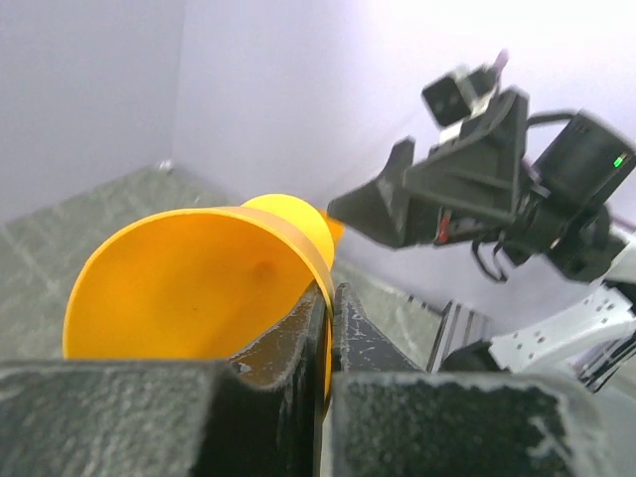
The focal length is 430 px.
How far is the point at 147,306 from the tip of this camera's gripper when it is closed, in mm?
69

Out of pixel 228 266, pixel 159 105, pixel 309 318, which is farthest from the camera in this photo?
pixel 159 105

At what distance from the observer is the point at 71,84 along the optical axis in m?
0.702

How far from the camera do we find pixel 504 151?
26.8 cm

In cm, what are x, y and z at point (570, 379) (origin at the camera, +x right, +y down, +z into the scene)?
(48.6, 27.1, 78.0)

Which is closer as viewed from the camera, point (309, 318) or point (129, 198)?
point (309, 318)

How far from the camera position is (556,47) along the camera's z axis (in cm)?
60.0

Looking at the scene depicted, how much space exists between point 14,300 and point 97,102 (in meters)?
0.355

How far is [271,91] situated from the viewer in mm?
830

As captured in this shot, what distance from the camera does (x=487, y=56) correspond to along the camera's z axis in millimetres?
644

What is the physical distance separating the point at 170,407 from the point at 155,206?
882 mm

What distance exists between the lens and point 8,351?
550 millimetres

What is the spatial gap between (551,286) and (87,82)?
880 mm

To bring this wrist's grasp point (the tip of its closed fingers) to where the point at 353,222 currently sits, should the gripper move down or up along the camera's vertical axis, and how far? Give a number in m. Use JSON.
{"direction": "up", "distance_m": 0.031}

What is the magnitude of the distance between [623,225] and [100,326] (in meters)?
0.486

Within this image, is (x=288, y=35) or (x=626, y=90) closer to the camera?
(x=626, y=90)

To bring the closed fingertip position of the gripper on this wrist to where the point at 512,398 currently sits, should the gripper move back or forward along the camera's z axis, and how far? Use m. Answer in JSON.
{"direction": "back", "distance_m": 0.118}

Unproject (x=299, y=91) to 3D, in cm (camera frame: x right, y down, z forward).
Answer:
(-3.3, -27.3, 80.5)

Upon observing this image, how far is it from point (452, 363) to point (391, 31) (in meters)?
0.525

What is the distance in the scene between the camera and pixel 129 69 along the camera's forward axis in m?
0.787

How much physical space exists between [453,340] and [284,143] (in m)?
0.501

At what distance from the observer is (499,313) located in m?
0.838

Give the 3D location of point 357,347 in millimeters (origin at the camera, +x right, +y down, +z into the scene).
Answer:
(8, 23, 89)

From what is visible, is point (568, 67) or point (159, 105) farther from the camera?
point (159, 105)

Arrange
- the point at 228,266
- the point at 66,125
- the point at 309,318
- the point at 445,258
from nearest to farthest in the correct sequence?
the point at 309,318 → the point at 228,266 → the point at 66,125 → the point at 445,258

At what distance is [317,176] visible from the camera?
86.7 centimetres

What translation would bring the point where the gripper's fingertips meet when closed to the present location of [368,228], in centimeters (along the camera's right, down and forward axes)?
(3.4, -2.6, 18.6)
